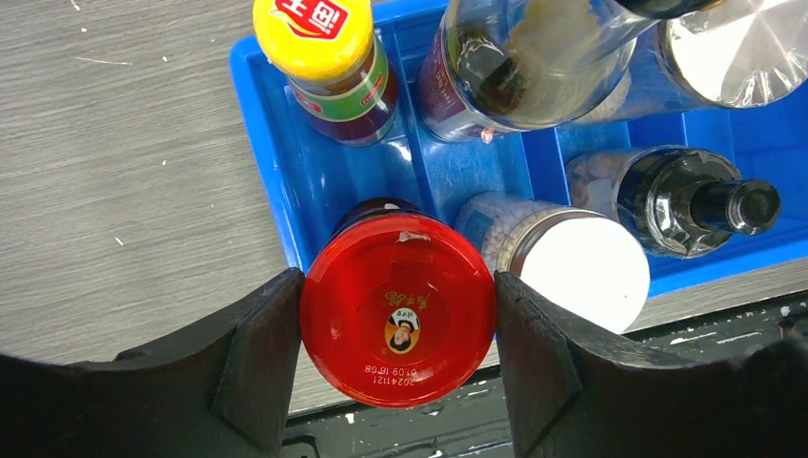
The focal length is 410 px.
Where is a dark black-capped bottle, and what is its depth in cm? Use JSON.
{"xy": [672, 190], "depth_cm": 20.7}
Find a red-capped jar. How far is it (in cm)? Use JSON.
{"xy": [399, 298], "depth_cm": 13.3}
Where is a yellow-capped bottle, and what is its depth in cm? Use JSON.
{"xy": [318, 40], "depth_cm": 11.1}
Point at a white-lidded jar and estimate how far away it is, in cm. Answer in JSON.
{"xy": [559, 245], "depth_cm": 16.7}
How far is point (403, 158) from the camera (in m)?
0.307
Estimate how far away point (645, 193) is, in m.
0.211
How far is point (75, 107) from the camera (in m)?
0.290
